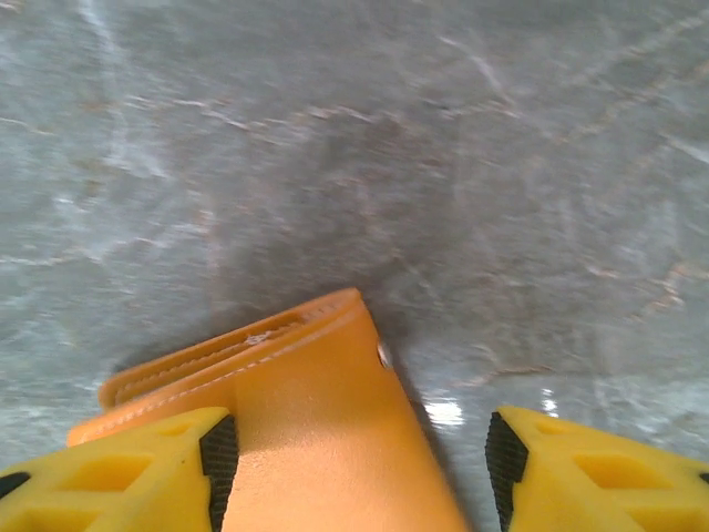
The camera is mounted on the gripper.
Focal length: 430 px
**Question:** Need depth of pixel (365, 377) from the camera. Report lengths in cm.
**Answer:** 9.7 centimeters

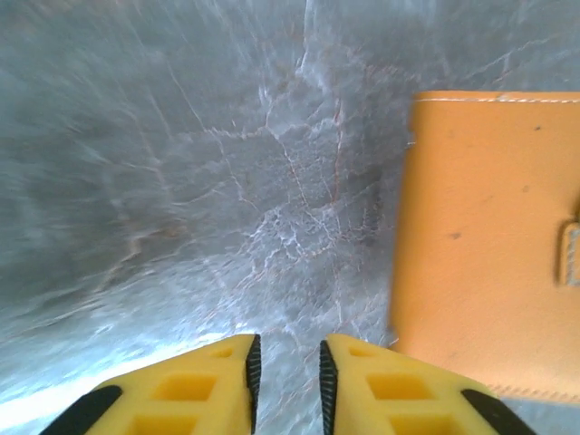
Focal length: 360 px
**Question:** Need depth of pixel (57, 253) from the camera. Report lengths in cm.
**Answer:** 9.8 centimeters

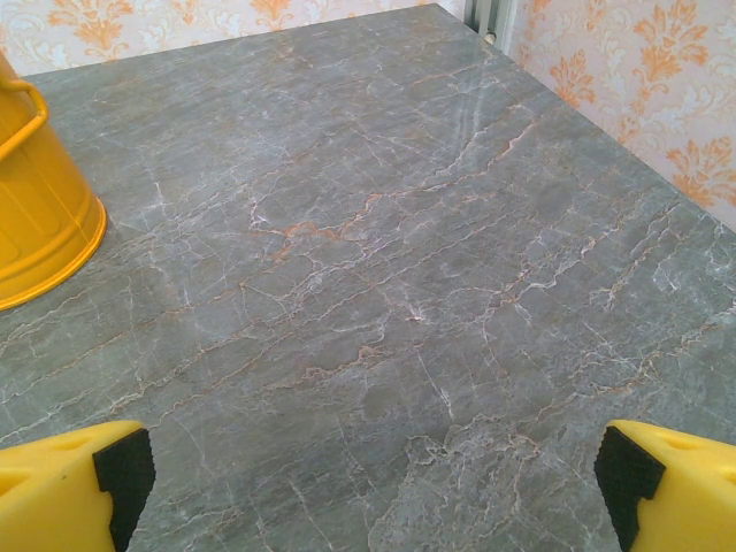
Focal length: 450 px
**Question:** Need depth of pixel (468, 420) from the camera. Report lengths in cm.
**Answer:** 16.7 centimeters

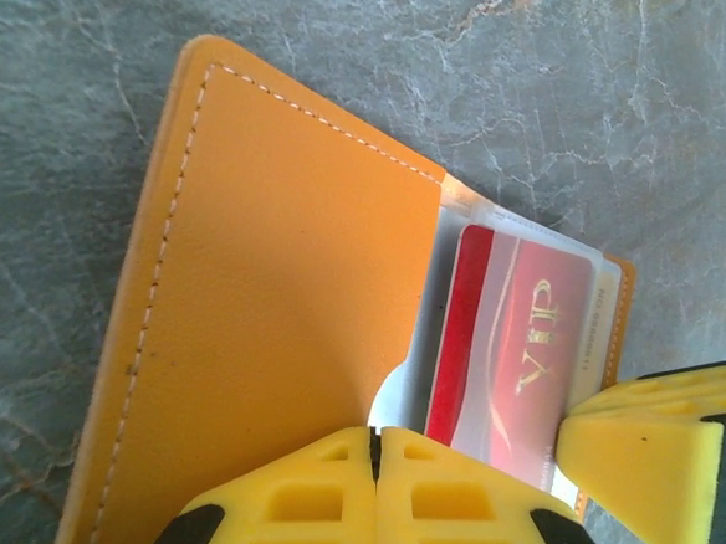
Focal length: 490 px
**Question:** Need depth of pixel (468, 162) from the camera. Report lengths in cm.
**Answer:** 12.1 centimeters

